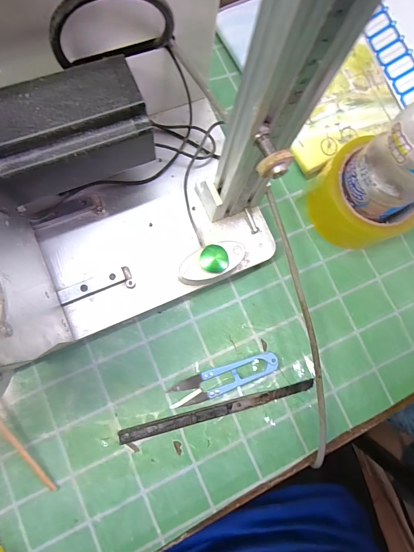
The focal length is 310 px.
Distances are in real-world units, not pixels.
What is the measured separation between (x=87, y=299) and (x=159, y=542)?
0.213 meters

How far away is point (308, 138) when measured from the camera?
32.4cm

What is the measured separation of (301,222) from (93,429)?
0.278 metres

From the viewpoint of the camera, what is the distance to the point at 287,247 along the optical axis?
10.89 inches

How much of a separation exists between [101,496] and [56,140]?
277 millimetres

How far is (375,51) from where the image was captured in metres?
0.354

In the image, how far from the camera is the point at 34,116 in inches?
7.13

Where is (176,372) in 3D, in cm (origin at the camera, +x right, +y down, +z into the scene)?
(-2.8, 8.9, 28.6)

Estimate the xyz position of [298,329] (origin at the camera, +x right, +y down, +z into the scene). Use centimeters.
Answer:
(8.9, 5.3, 30.4)

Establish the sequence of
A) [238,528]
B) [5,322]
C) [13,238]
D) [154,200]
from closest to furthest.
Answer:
[5,322] → [13,238] → [154,200] → [238,528]

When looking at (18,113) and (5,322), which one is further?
(18,113)

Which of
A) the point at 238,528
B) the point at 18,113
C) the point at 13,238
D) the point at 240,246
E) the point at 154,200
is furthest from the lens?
the point at 238,528

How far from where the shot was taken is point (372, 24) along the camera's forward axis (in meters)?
0.355

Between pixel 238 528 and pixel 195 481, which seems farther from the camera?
pixel 238 528

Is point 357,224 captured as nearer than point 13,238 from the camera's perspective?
No

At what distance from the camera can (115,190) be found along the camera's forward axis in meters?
0.290

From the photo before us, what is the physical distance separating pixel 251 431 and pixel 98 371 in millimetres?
148

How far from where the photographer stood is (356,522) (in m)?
0.343

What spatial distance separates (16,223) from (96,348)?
12.3 centimetres

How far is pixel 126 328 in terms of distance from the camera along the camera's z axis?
289 millimetres

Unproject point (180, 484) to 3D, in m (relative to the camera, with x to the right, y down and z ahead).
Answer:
(-0.023, 0.181, 0.270)

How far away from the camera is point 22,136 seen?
0.588ft

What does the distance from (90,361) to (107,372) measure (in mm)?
19
